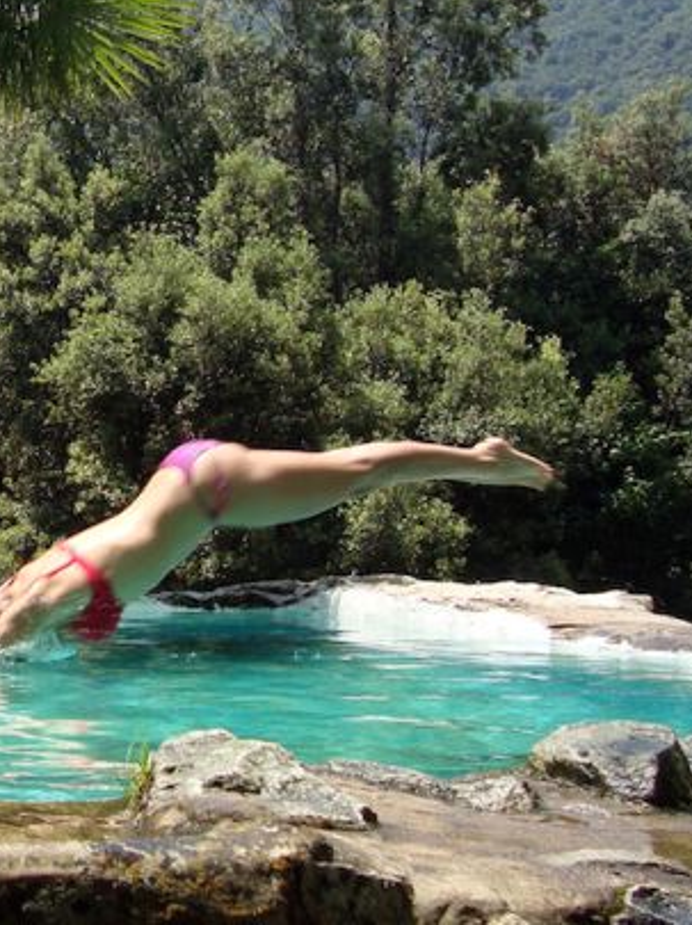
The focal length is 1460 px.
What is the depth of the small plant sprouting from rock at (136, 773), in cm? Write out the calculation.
Endpoints: (144, 742), (134, 813)
Actual span ≈ 20.1 cm
Span in the image = √((144 − 134)² + (813 − 742)²) = 72 px
Distance = focal length × actual span ÷ span in the image = 1460 × 20.1 ÷ 72 = 407.6 cm
